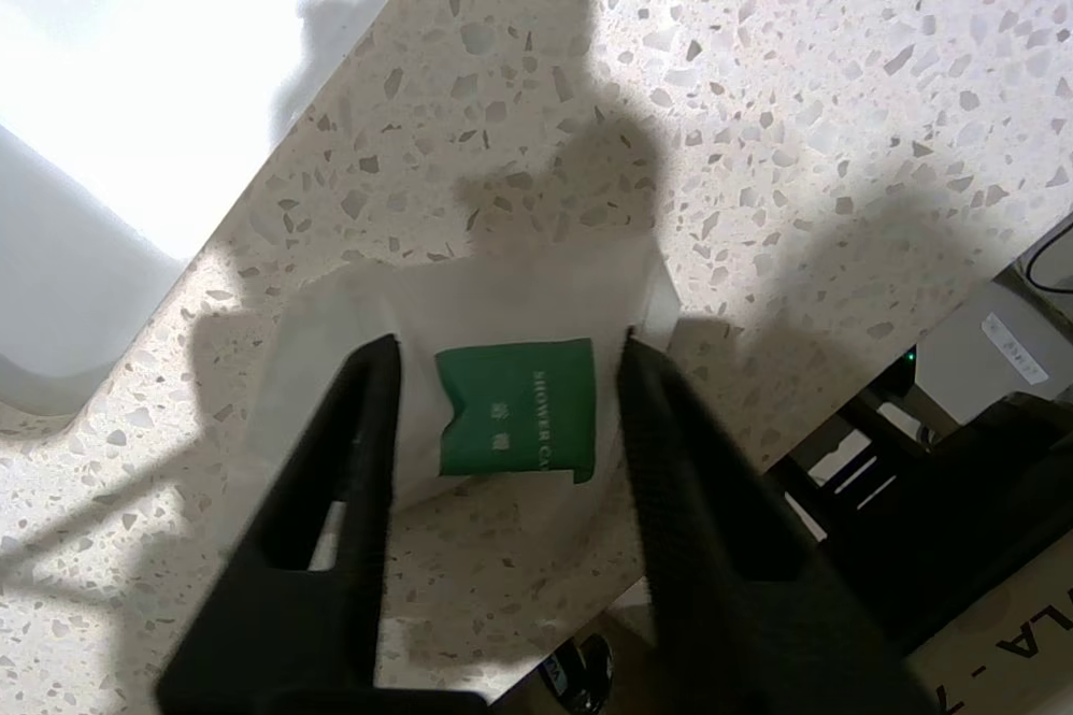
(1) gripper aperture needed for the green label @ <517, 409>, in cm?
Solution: Just about 2.5 cm.
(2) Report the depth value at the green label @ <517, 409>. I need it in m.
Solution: Roughly 0.126 m from the viewpoint.
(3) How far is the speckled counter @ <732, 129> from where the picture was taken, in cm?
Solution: Estimated at 13.0 cm.
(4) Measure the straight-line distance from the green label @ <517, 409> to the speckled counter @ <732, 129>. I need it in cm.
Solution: It comes to 6.6 cm.
